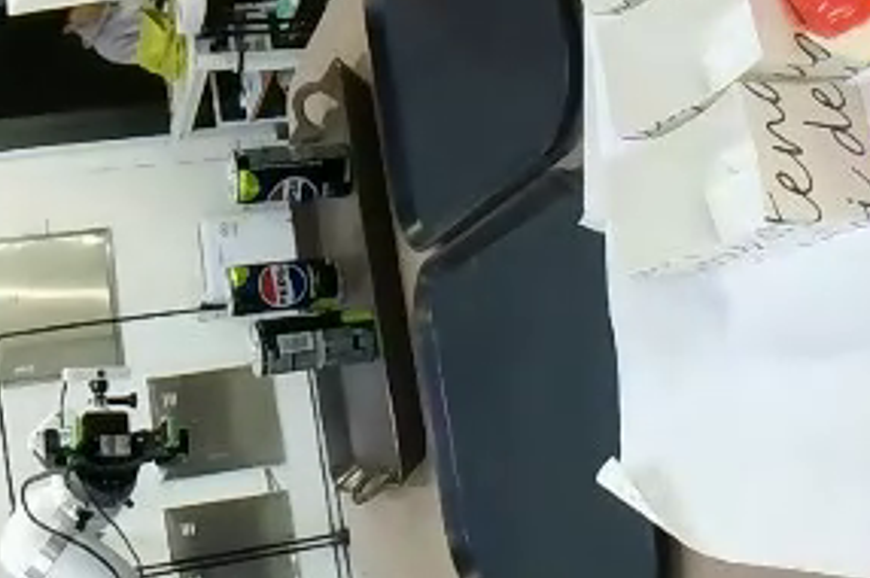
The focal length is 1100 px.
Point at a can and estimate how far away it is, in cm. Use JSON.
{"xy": [275, 171], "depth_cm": 97.3}
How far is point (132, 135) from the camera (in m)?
3.309
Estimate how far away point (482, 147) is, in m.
0.715
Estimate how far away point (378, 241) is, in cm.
94.5
